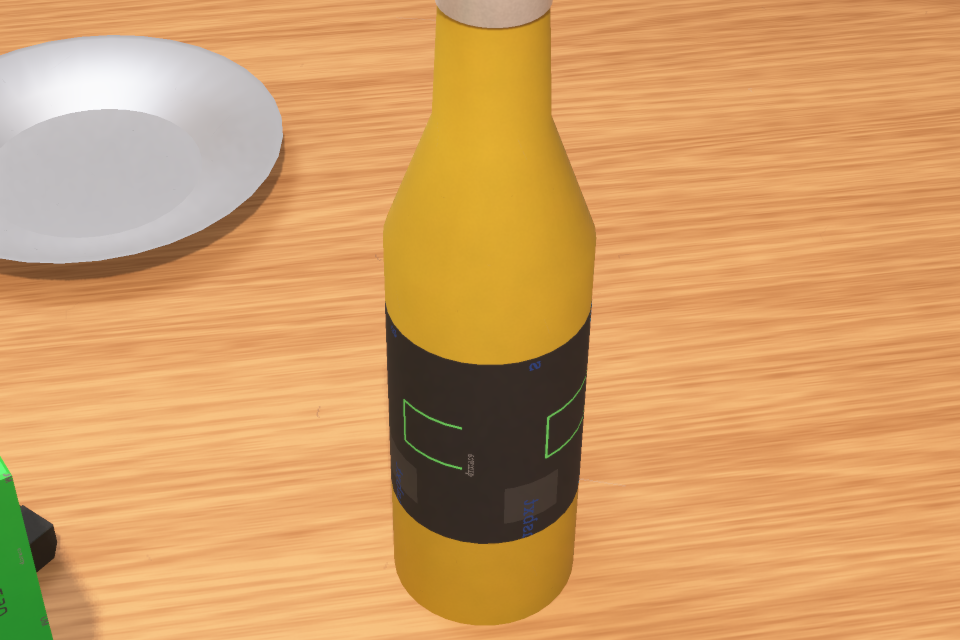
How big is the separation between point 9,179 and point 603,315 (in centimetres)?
25.8

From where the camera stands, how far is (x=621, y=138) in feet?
2.46

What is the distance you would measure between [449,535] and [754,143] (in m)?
0.30

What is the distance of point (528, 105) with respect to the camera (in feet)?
1.43

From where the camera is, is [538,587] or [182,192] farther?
[182,192]

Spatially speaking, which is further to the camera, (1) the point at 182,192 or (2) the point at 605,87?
(2) the point at 605,87

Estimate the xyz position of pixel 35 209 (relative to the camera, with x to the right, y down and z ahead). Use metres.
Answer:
(-0.183, -0.045, 0.702)

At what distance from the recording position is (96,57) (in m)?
0.77

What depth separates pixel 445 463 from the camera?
502 millimetres

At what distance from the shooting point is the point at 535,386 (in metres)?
0.48

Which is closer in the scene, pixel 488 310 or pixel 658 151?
pixel 488 310

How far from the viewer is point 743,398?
2.062 ft

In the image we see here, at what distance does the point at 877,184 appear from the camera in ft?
2.38

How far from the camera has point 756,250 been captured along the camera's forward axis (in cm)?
69.3

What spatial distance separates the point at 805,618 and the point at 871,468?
7.5 cm

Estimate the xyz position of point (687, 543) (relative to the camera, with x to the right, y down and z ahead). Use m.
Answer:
(0.070, 0.075, 0.576)

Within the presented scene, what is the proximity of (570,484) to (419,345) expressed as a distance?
0.08 metres

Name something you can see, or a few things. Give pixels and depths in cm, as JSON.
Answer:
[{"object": "plate", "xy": [125, 145], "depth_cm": 73.6}]
